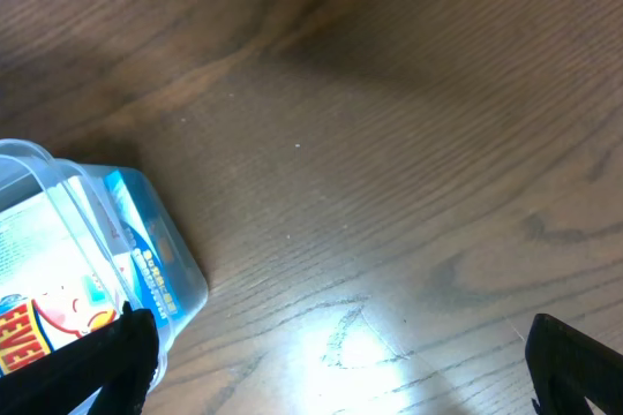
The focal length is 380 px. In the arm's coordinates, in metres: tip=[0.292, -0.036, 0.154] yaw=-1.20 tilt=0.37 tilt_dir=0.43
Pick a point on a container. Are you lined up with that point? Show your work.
Container: at (112, 231)
Going straight down, the gripper lands at: (348, 241)
Gap right in the image ≈ -0.136 m
Gap up in the image ≈ 0.013 m
Image right, in the arm's axes = (cos(yaw), sin(yaw)) = (cos(-1.20), sin(-1.20)) = (0.362, -0.932)
Image up, in the arm's axes = (-sin(yaw), cos(yaw)) = (0.932, 0.362)
Move = gap right × image right + gap up × image up = -0.136 × (0.362, -0.932) + 0.013 × (0.932, 0.362) = (-0.037, 0.131) m
Goal = tip + move = (0.292, -0.036) + (-0.037, 0.131) = (0.255, 0.095) m
Length of the move = √((-0.037)² + 0.131²) = 0.136 m
Lined up (within 0.02 m)? 0.136 ≥ 0.02, so no
